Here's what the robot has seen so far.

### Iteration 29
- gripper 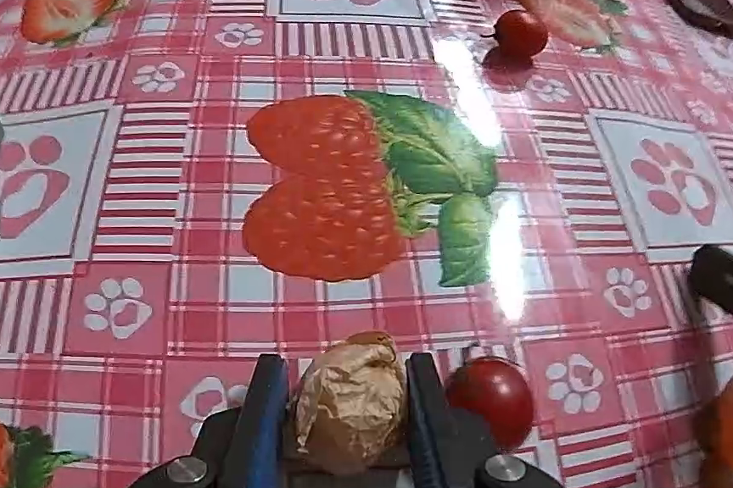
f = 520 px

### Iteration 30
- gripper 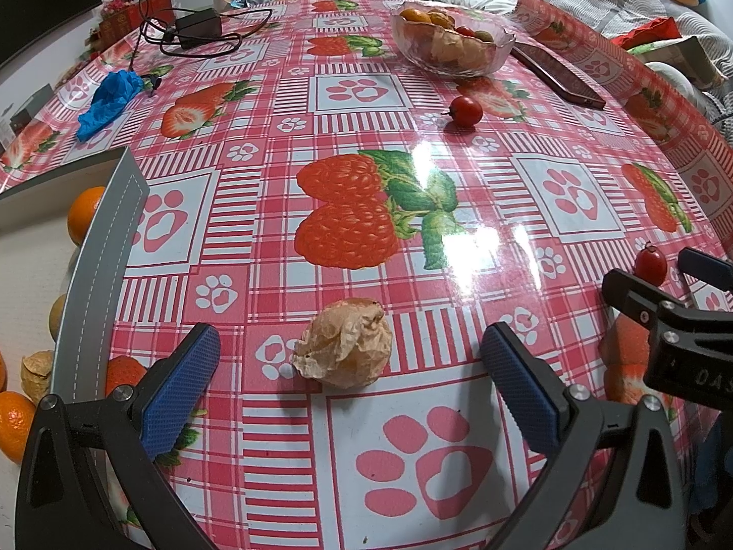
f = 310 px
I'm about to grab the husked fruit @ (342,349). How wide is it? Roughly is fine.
3 cm
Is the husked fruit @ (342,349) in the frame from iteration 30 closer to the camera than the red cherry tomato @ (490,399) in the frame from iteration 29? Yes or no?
yes
